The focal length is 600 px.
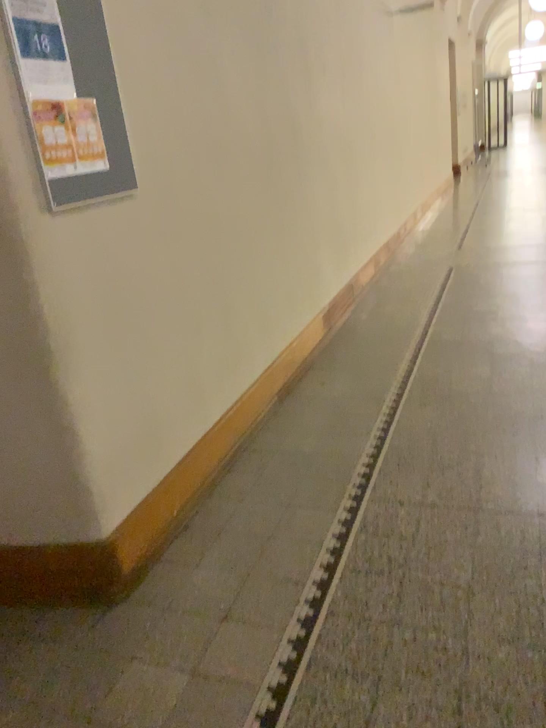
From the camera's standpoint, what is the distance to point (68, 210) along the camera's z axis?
5.77 feet

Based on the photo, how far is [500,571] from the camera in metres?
1.91

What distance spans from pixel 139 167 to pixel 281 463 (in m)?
1.41

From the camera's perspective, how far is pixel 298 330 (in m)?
3.75

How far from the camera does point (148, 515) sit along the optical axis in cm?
212

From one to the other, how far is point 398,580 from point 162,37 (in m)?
2.07

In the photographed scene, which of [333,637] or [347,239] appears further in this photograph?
[347,239]

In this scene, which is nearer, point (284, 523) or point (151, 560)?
point (151, 560)

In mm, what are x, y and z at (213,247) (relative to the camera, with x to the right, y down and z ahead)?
(-258, -479, 2656)

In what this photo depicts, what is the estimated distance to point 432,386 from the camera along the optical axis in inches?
131

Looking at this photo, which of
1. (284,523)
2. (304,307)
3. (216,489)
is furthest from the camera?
(304,307)

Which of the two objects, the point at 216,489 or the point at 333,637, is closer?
the point at 333,637

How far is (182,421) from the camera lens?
2.40 metres

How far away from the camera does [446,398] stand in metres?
3.17

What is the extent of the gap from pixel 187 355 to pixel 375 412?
1.14m

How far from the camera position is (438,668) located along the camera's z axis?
160cm

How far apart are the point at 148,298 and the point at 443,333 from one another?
8.39 feet

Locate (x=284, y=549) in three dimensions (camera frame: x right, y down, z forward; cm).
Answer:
(5, 69, 215)

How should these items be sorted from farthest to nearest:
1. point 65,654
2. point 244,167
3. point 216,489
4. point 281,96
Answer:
point 281,96 > point 244,167 > point 216,489 > point 65,654

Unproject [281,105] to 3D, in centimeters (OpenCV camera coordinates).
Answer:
(6, -142, 341)

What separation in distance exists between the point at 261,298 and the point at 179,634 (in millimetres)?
1812

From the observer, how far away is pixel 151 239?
7.13 feet

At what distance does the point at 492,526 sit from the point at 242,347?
1.41m
